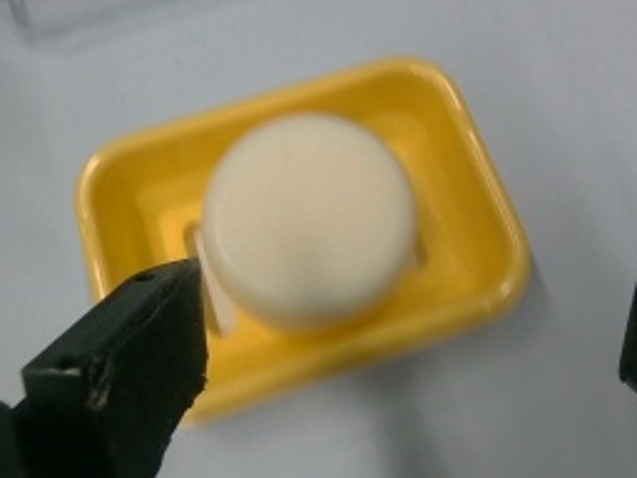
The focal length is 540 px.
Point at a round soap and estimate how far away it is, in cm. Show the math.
Location: (307, 230)
Opposite edges: (202, 221), (414, 221)
Apparent size = 414 - 202 = 212 px
Real size ≈ 6.1 cm
Depth = focal length * real size / apparent size = 540 * 6.1 / 212 = 15.5 cm
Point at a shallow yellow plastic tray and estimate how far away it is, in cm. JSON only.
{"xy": [145, 175], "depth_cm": 18.1}
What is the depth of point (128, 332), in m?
0.070
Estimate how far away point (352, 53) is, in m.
0.225
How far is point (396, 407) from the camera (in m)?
0.186
